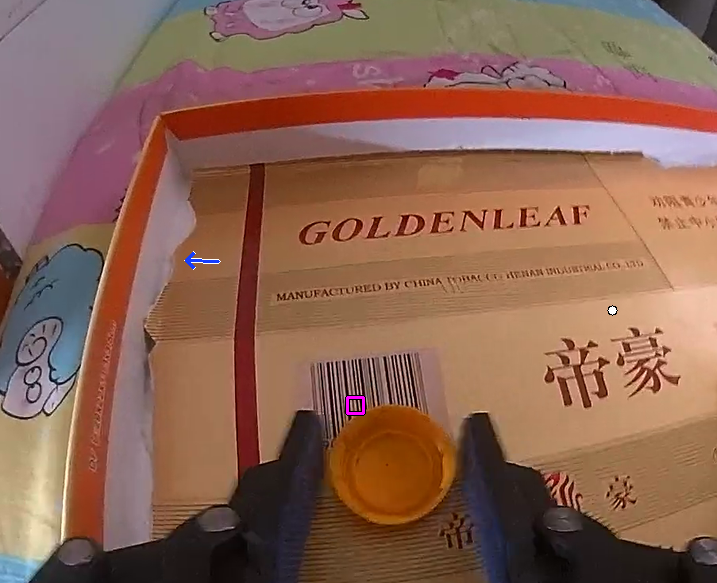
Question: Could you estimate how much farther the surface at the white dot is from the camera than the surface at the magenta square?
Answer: 20 mm

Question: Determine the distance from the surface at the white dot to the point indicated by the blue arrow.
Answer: 147 mm

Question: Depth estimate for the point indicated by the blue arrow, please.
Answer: 164 mm

